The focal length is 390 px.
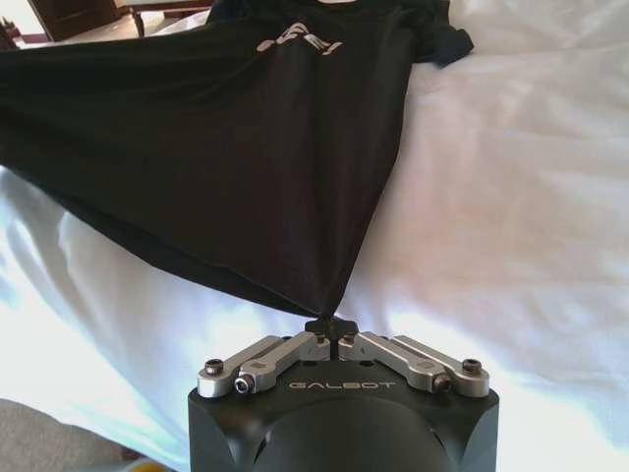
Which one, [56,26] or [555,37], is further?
[56,26]

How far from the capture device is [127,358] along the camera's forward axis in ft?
1.01

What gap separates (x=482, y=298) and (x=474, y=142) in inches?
6.48

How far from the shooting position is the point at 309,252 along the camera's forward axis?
27.4 centimetres

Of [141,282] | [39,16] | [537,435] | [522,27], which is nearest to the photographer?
[537,435]

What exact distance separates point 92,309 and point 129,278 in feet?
0.14

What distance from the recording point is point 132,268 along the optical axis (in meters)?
0.32

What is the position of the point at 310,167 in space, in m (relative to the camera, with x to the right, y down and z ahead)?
(0.001, -0.063, 0.346)

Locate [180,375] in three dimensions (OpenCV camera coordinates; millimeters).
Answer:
(-97, 103, 289)

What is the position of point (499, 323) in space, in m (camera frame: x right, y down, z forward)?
(0.118, 0.053, 0.238)

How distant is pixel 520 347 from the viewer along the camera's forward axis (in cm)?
22.8

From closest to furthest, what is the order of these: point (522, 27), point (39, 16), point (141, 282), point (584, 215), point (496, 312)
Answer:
1. point (496, 312)
2. point (584, 215)
3. point (141, 282)
4. point (522, 27)
5. point (39, 16)

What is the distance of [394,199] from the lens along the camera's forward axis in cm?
31.8

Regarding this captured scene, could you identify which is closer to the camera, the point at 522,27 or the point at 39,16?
the point at 522,27

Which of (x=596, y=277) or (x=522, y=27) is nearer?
(x=596, y=277)

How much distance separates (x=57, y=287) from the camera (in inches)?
13.43

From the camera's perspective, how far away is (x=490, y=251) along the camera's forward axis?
270 millimetres

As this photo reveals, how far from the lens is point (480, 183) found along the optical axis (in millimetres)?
313

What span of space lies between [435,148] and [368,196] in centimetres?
9.4

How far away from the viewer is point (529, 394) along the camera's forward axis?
0.21 metres

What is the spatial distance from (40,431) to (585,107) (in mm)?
1172

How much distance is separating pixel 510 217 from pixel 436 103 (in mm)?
176

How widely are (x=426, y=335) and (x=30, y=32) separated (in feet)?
17.15
